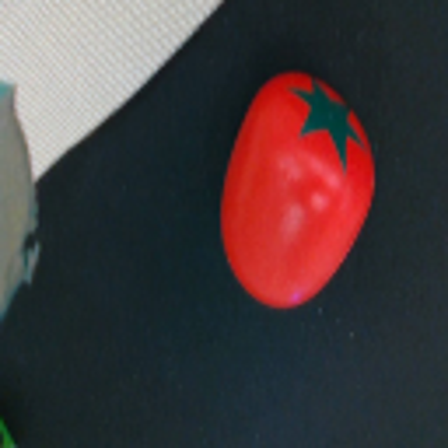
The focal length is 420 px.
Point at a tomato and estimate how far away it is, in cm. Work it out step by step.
Location: (295, 183)
Opposite edges: (228, 164), (363, 222)
Size in the image = sqrt((363 - 228)^2 + (222 - 164)^2) = 147 px
Real size: about 4.7 cm
Depth = focal length * real size / size in the image = 420 * 4.7 / 147 = 13.4 cm
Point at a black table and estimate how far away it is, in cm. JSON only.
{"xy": [124, 334], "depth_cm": 19.0}
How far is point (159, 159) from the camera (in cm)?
15.3
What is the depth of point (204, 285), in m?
0.180
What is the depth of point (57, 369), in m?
0.197
